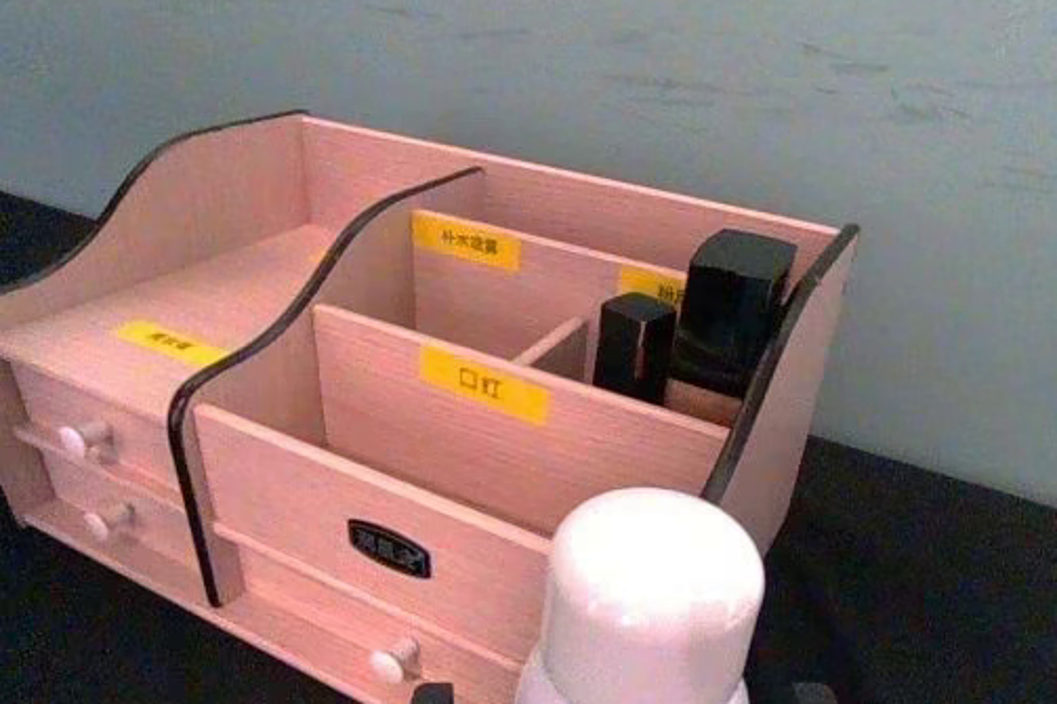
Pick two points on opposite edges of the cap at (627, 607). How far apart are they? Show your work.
True span ≈ 3.3 cm
Edges: (547, 596), (753, 625)
Span in pixels = sqrt((753 - 547)^2 + (625 - 596)^2) = 208 px
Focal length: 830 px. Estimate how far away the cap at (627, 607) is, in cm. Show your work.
Depth = focal length * true span / span in pixels = 830 * 3.3 / 208 = 13.2 cm
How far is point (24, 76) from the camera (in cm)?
61.7
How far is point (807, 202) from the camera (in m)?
0.406
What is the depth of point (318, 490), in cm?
24.9
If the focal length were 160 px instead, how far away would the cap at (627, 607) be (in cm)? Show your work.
Depth = focal length * true span / span in pixels = 160 * 3.3 / 208 = 2.5 cm
